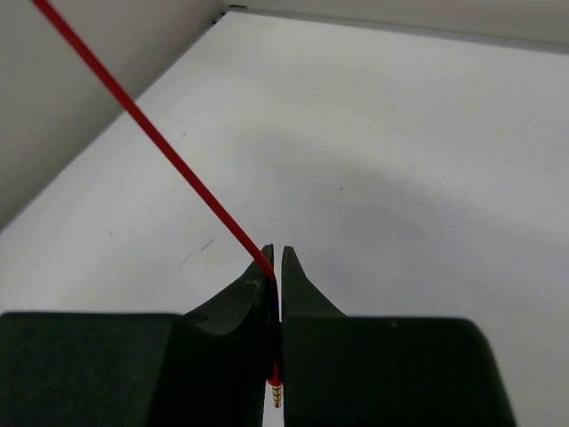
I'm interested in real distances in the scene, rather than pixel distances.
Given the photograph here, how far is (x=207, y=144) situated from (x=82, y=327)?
47.0cm

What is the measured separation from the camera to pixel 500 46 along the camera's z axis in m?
0.43

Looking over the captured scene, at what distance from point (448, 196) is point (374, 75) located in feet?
0.69

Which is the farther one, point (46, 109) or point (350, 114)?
point (46, 109)

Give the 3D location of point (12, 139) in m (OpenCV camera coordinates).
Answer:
(-0.425, -0.109, 0.524)

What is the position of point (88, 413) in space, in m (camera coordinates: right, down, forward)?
(-0.017, 0.017, 0.029)

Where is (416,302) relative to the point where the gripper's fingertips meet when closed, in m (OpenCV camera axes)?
(0.113, 0.060, 0.152)

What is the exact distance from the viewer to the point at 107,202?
476 mm

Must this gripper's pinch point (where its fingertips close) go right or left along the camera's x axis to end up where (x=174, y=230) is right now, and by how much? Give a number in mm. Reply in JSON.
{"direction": "left", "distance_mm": 135}

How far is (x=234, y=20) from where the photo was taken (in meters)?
0.65

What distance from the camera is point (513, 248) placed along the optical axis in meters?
0.30

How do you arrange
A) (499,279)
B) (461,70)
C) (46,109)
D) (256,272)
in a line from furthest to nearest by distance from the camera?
(46,109), (461,70), (499,279), (256,272)

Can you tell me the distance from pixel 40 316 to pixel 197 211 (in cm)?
39.8

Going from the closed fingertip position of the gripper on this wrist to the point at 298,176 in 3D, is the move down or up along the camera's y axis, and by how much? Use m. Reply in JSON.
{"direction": "up", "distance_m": 0.059}

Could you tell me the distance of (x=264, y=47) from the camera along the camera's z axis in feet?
1.88

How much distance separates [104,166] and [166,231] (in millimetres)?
188

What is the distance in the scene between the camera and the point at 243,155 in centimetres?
45.2

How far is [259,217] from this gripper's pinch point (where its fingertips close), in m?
0.25

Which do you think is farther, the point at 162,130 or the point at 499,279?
the point at 162,130

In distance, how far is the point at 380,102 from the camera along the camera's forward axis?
436 millimetres

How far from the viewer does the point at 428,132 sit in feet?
1.29

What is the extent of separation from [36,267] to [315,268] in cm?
37.0

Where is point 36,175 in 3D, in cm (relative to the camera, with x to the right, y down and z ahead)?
(-42.0, -5.8, 56.7)

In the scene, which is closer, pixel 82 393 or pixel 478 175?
pixel 82 393

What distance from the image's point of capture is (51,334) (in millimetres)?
33

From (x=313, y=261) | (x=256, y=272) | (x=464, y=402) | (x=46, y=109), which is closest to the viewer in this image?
(x=464, y=402)

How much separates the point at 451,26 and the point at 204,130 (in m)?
0.38
